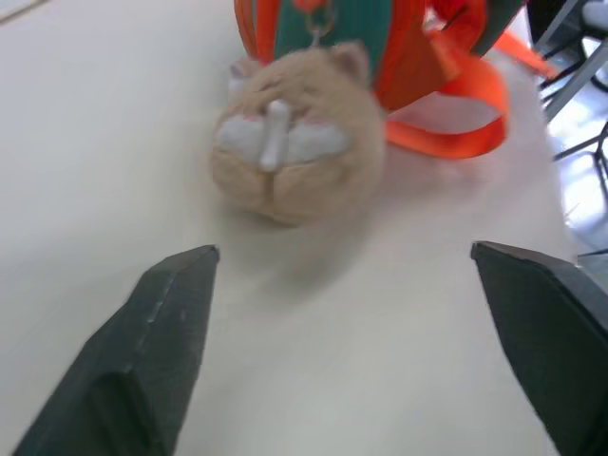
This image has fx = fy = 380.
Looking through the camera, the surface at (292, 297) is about 0.16 m away.
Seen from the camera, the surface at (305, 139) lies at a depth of 0.13 m.
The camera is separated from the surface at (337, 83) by 0.13 m.
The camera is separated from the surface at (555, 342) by 0.07 m.
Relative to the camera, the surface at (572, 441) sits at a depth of 0.06 m.
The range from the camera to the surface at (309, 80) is 0.13 m.
